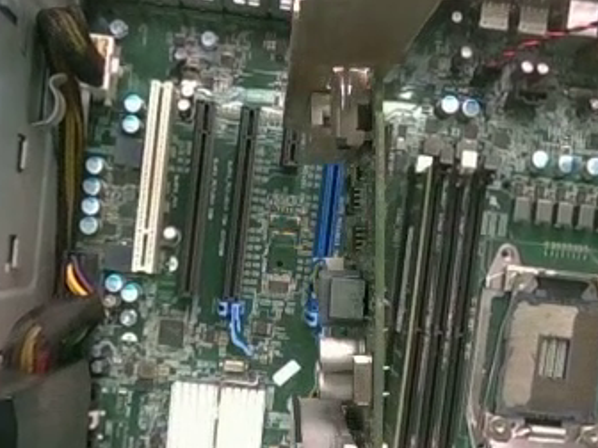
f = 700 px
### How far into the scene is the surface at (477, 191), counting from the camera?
Somewhere near 33.0 cm.

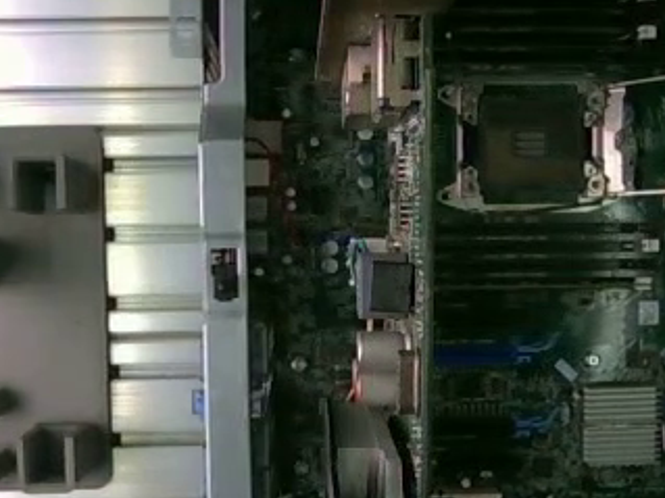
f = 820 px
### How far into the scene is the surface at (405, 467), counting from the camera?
Somewhere near 13.1 cm.

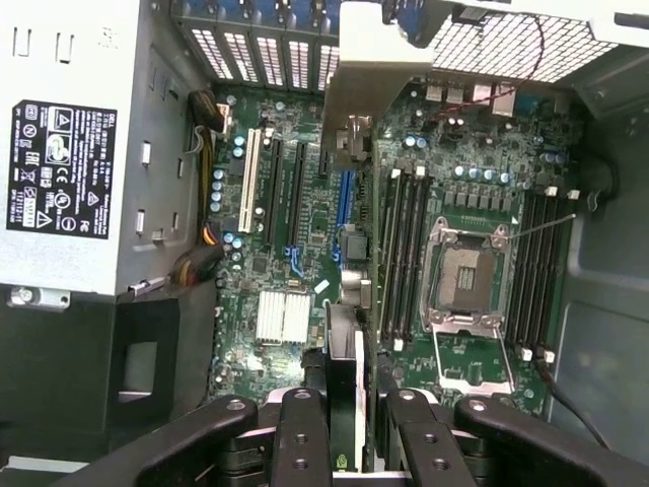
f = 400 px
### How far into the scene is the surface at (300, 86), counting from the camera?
Somewhere near 32.4 cm.

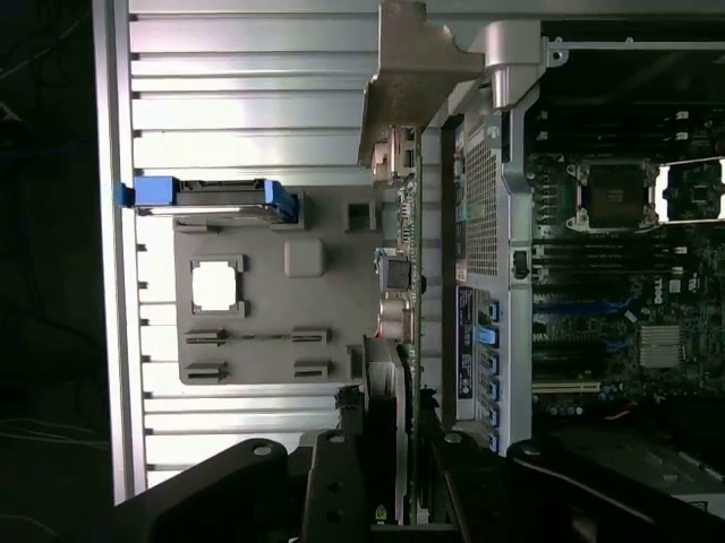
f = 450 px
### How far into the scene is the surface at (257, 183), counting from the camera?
Somewhere near 31.8 cm.

